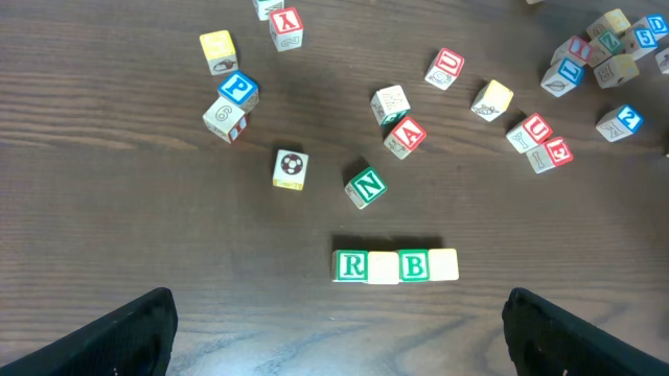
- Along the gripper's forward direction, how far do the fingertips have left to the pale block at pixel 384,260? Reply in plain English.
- The remaining forward travel before the fingers are even with the pale block at pixel 384,260 is 18.9 cm.
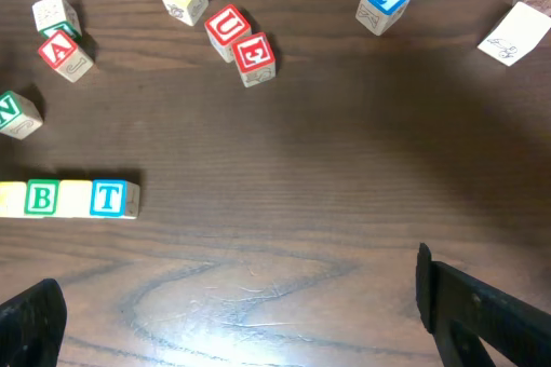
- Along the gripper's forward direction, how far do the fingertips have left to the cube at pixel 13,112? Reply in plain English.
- The remaining forward travel before the fingers are even with the cube at pixel 13,112 is 23.4 cm.
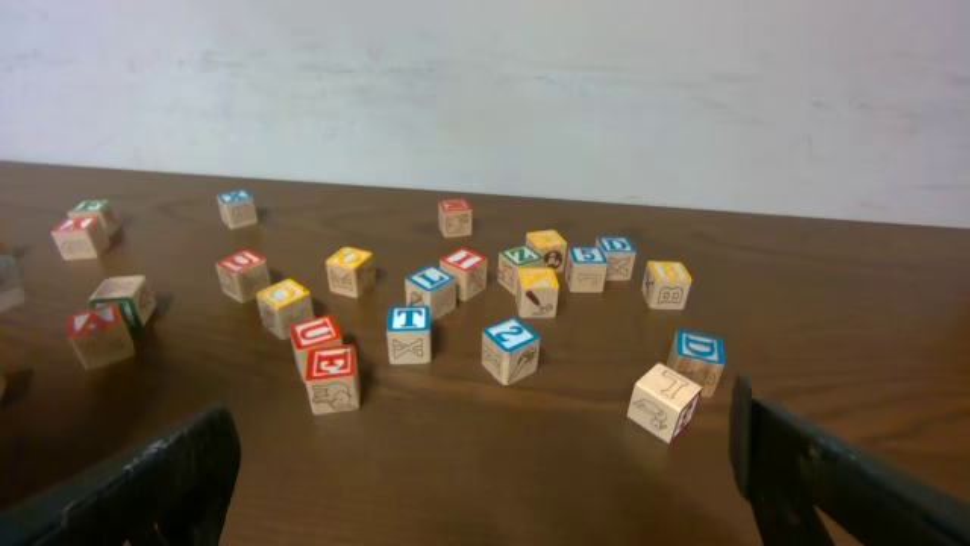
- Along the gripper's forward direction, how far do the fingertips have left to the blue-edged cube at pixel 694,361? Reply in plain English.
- The remaining forward travel before the fingers are even with the blue-edged cube at pixel 694,361 is 19.8 cm.
